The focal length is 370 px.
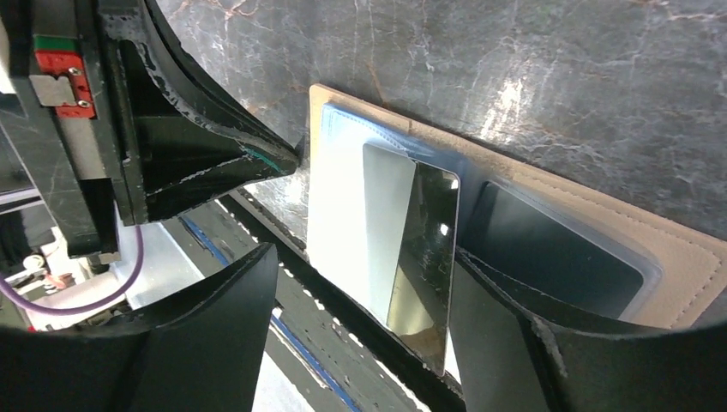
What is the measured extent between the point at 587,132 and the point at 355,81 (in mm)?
93

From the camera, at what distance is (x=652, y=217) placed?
101 millimetres

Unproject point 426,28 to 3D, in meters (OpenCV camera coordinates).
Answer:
(0.023, -0.063, 0.129)

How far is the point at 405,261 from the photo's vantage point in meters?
0.147

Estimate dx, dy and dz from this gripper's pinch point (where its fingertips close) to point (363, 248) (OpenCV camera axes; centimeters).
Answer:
(0.2, 0.1, 1.8)

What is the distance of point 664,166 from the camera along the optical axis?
0.095 meters

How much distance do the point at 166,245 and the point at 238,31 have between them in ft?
1.070

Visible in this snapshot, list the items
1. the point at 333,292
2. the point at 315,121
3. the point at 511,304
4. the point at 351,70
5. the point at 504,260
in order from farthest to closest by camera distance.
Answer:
the point at 333,292 → the point at 315,121 → the point at 351,70 → the point at 504,260 → the point at 511,304

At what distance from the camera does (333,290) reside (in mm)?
233

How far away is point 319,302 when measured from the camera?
0.242 meters

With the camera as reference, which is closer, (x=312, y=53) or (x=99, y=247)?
(x=99, y=247)

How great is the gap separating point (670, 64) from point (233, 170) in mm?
166

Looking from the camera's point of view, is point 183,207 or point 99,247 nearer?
point 99,247

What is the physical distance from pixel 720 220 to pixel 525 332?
0.212 ft

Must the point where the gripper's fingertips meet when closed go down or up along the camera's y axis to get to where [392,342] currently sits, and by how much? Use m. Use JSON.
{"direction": "down", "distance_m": 0.060}

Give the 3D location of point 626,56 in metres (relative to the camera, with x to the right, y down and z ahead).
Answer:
(0.068, -0.039, 0.094)

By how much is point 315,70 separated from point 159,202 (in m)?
0.093

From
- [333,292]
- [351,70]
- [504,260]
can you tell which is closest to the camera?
[504,260]

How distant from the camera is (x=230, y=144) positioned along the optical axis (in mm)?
165

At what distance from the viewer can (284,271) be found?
0.262 meters

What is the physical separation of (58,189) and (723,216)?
182 millimetres

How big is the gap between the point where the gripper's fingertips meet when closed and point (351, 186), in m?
0.030

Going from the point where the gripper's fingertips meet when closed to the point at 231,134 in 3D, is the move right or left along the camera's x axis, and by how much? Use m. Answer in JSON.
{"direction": "left", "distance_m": 0.052}

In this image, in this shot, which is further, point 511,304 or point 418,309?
point 418,309

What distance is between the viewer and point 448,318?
0.443 ft

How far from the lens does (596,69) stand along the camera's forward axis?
99 millimetres

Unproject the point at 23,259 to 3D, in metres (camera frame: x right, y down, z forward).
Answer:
(-1.062, 0.164, 1.153)
